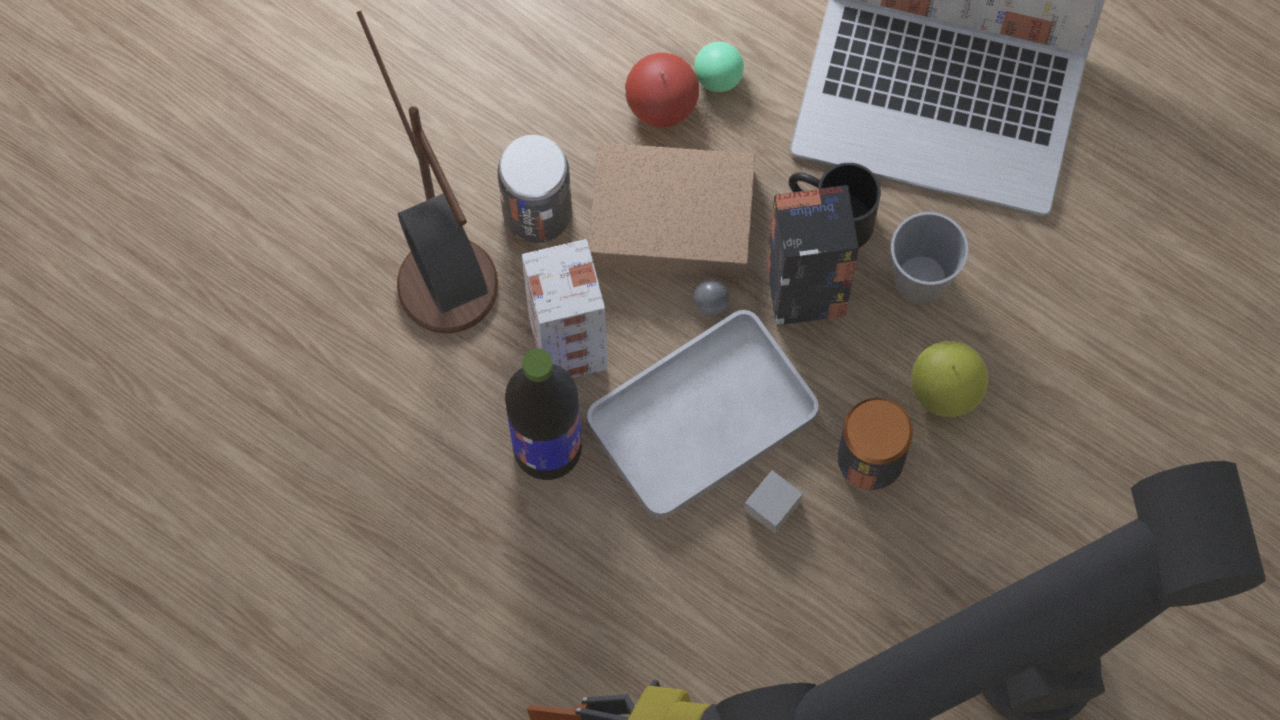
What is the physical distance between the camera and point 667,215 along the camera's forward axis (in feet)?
10.63

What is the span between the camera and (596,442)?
321.2 cm

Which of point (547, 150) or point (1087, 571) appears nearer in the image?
point (1087, 571)

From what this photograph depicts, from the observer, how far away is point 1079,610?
264.5 cm

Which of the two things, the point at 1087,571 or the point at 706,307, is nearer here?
the point at 1087,571

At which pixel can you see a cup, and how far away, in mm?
[927,256], 3272 mm

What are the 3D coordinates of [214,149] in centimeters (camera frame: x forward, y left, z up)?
(332.1, 48.4, 23.9)

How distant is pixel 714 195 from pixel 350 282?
0.42 metres

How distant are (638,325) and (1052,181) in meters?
0.50

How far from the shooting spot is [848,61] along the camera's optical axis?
3338mm

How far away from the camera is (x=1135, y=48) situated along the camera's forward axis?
11.010ft

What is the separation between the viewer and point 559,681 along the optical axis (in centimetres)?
313.0

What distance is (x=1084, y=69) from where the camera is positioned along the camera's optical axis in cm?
334.8

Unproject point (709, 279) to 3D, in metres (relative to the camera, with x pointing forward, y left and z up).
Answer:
(3.242, -0.077, 0.089)

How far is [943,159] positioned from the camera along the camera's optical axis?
330.1 cm

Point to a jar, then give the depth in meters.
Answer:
(535, 189), 3.152 meters

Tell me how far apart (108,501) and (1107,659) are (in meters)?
1.10

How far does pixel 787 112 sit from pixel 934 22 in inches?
7.90

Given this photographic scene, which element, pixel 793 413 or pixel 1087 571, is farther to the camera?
pixel 793 413
